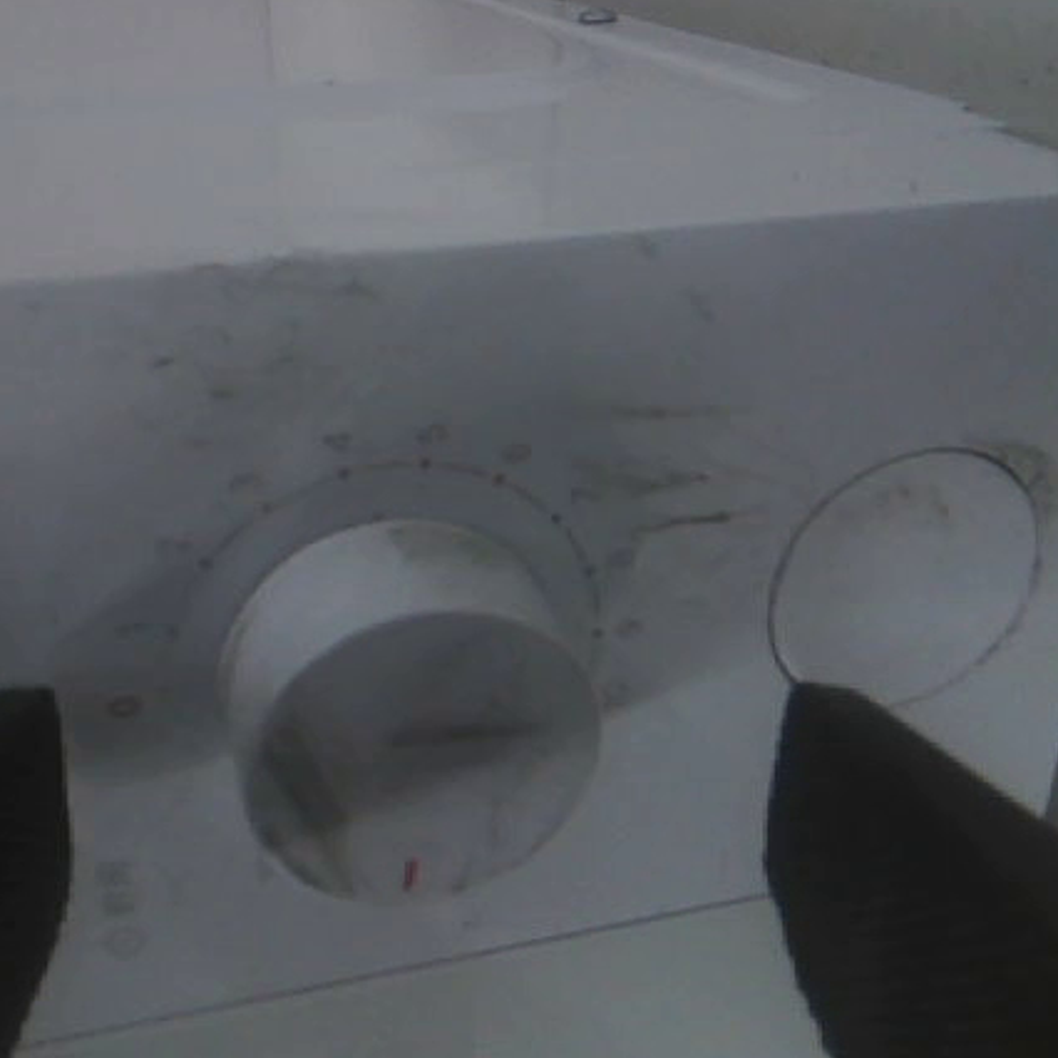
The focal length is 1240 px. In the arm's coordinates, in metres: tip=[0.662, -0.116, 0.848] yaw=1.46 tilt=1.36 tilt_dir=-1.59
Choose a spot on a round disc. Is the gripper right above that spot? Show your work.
Round disc: pixel (907, 557)
Where the gripper would land: (414, 779)
Gap right in the picture ≈ -0.018 m (measured parallel to the ground, though from here the point appears right of the landing spot)
Gap up in the picture ≈ 0.008 m
Picture right, in the arm's axes = (cos(yaw), sin(yaw)) = (cos(1.46), sin(1.46)) = (0.111, 0.994)
Picture up, in the arm's axes = (-sin(yaw), cos(yaw)) = (-0.994, 0.111)
Move = gap right × picture right + gap up × picture up = -0.018 × (0.111, 0.994) + 0.008 × (-0.994, 0.111) = (-0.010, -0.017) m
Goal = tip + move = (0.662, -0.116) + (-0.010, -0.017) = (0.652, -0.133) m
Distance to move = √((-0.010)² + (-0.017)²) = 0.01972 m
Lined up (within 0.02 m)? 0.01972 < 0.02, so yes
